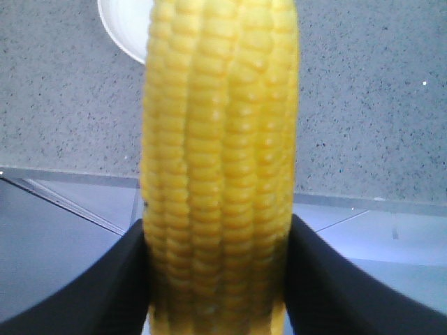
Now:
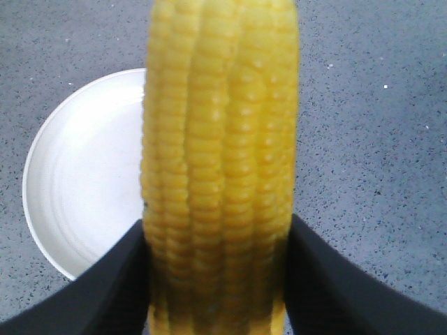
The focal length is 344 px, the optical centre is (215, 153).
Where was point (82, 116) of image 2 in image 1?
out of view
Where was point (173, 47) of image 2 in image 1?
moved
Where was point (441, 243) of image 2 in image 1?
[436, 65]
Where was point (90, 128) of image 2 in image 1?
out of view
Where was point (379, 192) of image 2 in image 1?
[386, 28]
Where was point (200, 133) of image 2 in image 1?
moved
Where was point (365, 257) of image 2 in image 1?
[373, 71]
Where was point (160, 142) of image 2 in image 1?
moved
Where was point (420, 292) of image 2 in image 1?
[417, 97]
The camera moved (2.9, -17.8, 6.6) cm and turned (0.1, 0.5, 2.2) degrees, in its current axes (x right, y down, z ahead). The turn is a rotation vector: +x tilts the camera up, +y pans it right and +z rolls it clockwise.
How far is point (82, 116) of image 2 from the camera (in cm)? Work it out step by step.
Same point in image 1: out of view, so can't triangulate
Estimated depth ~ 32.2 cm
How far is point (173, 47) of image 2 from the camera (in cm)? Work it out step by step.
Same point in image 1: it moved, so can't triangulate
Estimated depth ~ 8.7 cm
